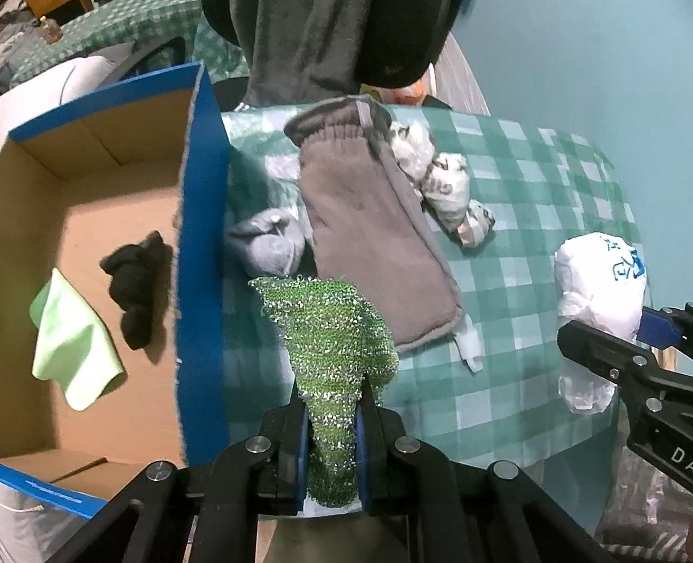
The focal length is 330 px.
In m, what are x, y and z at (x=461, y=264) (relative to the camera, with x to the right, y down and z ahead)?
(0.104, -0.016, 0.283)

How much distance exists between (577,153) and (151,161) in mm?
534

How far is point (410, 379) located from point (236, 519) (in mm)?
219

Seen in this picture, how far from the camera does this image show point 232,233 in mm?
226

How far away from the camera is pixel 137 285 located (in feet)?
0.69

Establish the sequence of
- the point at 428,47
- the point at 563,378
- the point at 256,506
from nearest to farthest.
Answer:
the point at 256,506, the point at 563,378, the point at 428,47

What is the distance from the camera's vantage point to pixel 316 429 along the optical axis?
0.295ft

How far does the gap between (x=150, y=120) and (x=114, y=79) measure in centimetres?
36.1

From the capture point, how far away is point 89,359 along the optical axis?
0.21m

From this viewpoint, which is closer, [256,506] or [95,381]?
[256,506]

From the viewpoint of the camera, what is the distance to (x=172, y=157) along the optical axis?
27.4 centimetres

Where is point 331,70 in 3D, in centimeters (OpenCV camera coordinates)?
(-2.2, -38.2, 49.6)

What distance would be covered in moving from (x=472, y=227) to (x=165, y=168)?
292 millimetres

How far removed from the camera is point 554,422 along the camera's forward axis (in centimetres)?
25.5

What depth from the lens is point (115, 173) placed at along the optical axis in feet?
0.87

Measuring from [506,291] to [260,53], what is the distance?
0.59 meters

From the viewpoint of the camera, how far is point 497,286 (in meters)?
0.28

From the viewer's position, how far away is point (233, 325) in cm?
24.7

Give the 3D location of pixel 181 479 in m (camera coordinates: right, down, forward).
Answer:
(-0.042, 0.051, 0.064)

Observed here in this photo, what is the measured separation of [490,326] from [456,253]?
7.4 centimetres

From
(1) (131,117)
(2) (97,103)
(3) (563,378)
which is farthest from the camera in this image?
(1) (131,117)

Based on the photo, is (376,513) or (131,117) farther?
(131,117)

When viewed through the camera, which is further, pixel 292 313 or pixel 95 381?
pixel 95 381
